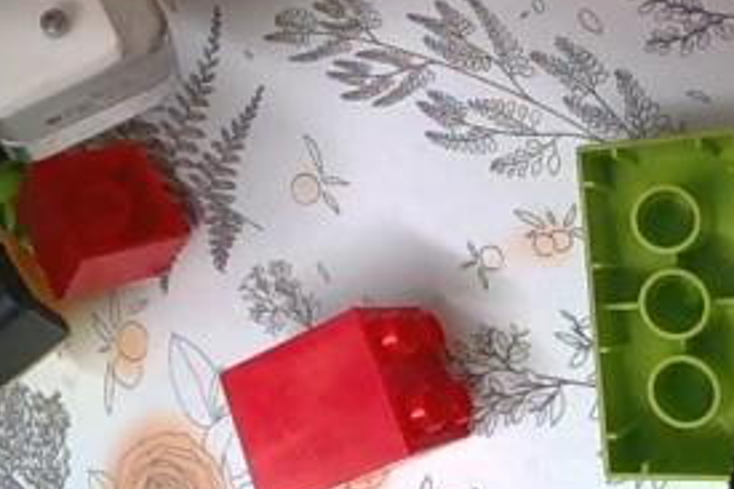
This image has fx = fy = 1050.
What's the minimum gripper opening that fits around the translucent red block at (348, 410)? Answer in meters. 0.031
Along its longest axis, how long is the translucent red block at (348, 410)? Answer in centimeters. 4.9
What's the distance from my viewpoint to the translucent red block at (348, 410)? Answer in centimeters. 21.4
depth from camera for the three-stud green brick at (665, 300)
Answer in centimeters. 20.0
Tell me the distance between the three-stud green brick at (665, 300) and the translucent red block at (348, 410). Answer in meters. 0.067
